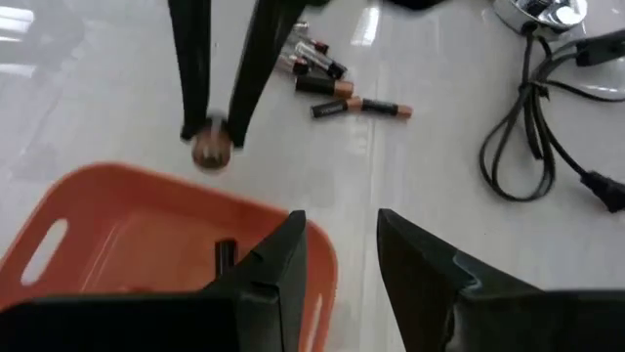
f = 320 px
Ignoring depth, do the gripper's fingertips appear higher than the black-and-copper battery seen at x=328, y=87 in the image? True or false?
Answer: False
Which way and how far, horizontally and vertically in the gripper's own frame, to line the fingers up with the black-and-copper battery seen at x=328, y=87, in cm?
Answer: right: 0.3 / up: 3.2
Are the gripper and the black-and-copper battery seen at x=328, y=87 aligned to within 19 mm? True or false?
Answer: False
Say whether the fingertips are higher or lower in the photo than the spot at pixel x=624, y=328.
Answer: Higher
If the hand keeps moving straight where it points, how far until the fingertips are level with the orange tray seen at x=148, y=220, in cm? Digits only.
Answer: 9.0
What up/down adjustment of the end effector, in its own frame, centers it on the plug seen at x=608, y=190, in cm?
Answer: down: 4.2
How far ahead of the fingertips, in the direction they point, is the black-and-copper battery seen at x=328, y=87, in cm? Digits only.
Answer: 17.3
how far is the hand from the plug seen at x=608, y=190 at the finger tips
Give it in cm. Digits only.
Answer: 26.3
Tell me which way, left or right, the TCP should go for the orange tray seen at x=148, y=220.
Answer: left
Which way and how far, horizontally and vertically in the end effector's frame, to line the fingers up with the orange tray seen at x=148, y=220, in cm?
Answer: left: 11.8 / down: 4.5
